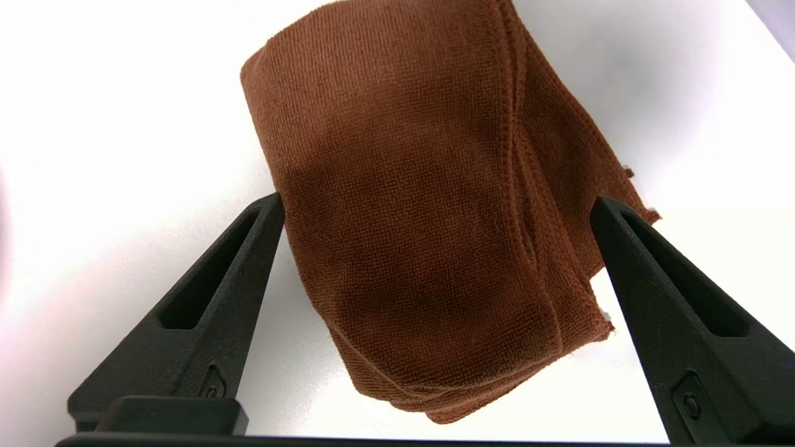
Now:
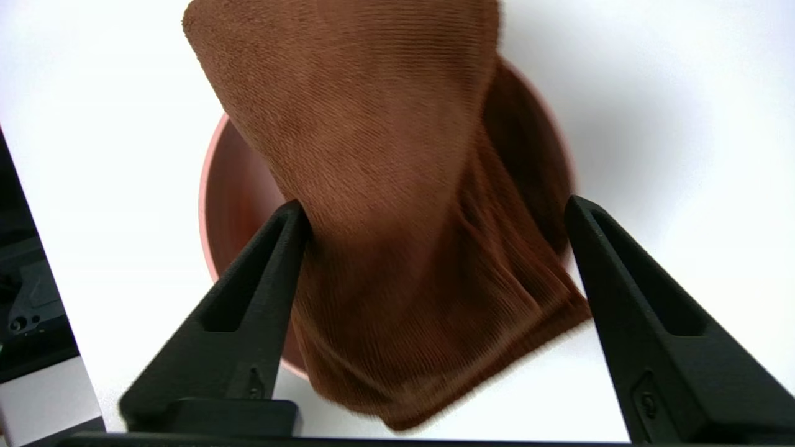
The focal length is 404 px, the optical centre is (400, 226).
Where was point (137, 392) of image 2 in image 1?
on the gripper
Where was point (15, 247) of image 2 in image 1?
out of view
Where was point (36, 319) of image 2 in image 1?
out of view
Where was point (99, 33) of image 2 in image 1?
out of view
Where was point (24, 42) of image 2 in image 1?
out of view
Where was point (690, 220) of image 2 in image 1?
[227, 138]
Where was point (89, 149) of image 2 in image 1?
out of view
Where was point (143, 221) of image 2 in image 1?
out of view
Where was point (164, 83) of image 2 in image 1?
out of view
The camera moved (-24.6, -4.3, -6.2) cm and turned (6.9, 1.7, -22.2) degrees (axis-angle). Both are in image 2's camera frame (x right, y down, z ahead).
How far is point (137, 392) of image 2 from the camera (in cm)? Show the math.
Match in image 1: it moves with the camera, so can't triangulate
Estimated depth ≈ 6.1 cm
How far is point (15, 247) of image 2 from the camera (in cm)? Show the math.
Match in image 1: out of view, so can't triangulate
Estimated depth ≈ 35.2 cm
